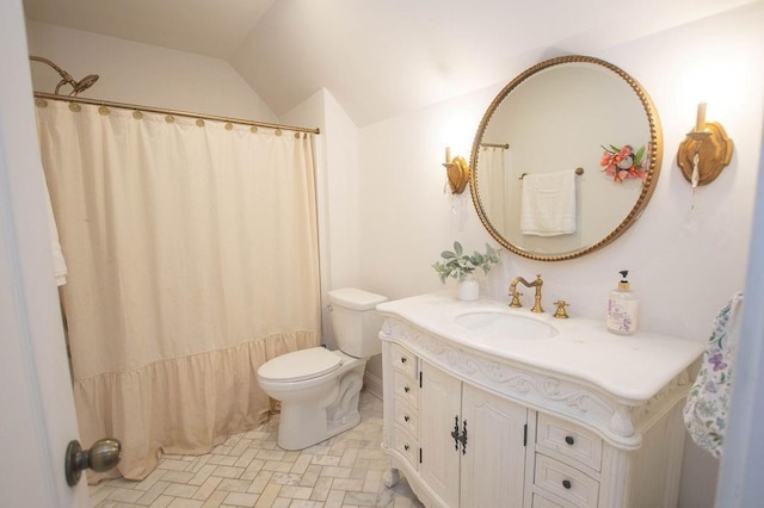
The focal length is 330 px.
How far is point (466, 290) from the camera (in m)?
1.654
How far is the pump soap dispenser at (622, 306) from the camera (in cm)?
115.2
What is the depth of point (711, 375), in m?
0.583
